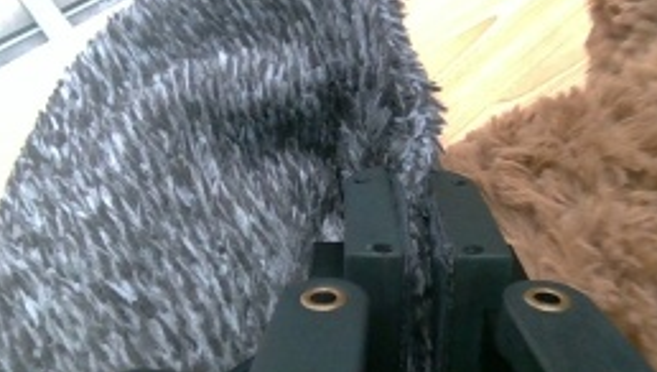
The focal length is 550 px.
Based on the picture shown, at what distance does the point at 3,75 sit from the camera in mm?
383

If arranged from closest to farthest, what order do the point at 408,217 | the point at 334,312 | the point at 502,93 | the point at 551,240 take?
the point at 334,312 < the point at 408,217 < the point at 551,240 < the point at 502,93

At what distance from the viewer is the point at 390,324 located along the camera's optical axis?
3.33 inches

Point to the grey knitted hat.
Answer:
(174, 187)

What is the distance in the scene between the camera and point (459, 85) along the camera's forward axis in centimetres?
30.9

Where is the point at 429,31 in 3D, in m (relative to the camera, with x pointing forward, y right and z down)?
(0.342, 0.062, -0.094)

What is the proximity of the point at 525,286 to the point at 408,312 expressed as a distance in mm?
22

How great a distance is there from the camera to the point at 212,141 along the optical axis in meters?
0.137

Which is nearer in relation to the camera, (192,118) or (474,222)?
(474,222)

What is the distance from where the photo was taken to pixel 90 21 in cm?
40.4

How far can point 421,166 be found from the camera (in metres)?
0.115

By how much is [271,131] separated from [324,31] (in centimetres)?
2.8

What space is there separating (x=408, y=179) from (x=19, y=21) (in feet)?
5.866

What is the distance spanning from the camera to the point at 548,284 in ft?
0.252

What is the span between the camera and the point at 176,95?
141mm

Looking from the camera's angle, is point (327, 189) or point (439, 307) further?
point (327, 189)

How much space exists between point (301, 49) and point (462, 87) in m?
0.185

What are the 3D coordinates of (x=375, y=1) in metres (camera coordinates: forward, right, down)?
(0.136, 0.012, -0.044)
